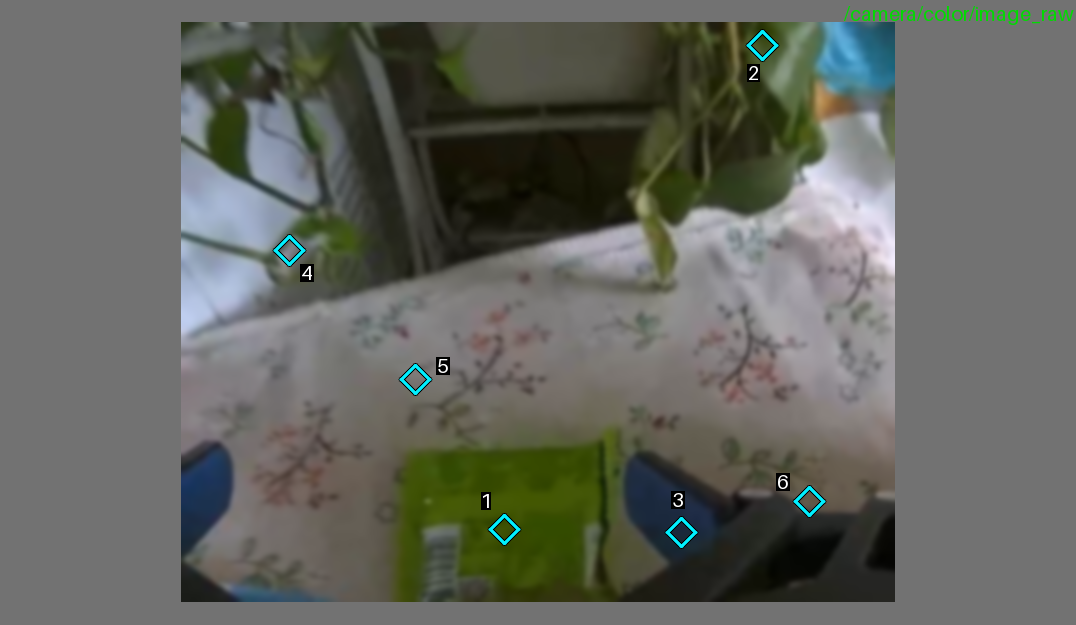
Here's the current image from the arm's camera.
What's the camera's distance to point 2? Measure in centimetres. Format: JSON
{"result_cm": 19.3}

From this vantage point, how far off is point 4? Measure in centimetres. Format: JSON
{"result_cm": 26.0}

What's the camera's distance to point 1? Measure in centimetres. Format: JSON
{"result_cm": 20.8}

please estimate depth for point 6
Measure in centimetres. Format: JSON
{"result_cm": 21.2}

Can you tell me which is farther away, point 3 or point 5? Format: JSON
{"result": "point 5"}

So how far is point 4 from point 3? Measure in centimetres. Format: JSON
{"result_cm": 21.7}

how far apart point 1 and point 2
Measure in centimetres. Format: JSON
{"result_cm": 19.0}

